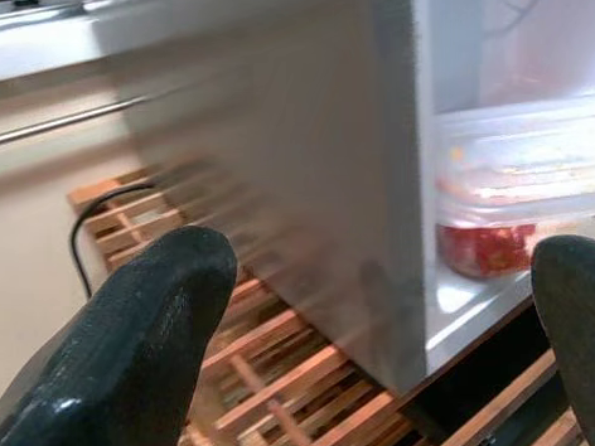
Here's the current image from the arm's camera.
Depth-wise, which is further back, point [548, 445] or point [574, 8]?
point [574, 8]
which is nearer, point [233, 364] or point [459, 212]
point [459, 212]
What's the depth of point [378, 365] in this frame? A rough figure will do.
about 286 mm
From where this photo was taken, how far away is point [265, 289]? A rough figure will do.
about 395 mm
Depth to point [175, 305], please. A rough figure will do.
about 74 mm
How far is point [233, 364] located from point [459, 212]? A rough figure will do.
about 173 mm
